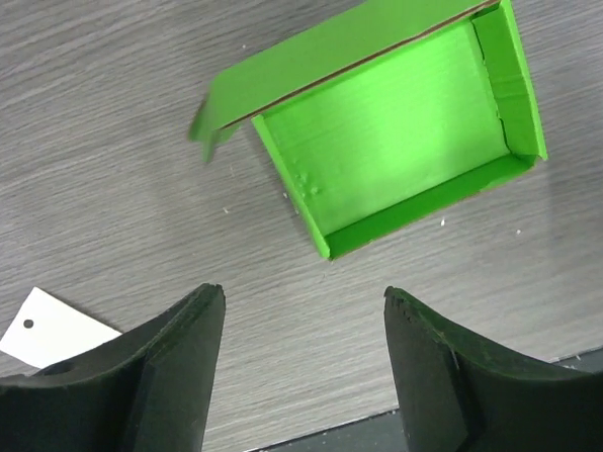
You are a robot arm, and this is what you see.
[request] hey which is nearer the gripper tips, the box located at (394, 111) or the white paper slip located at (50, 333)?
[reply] box
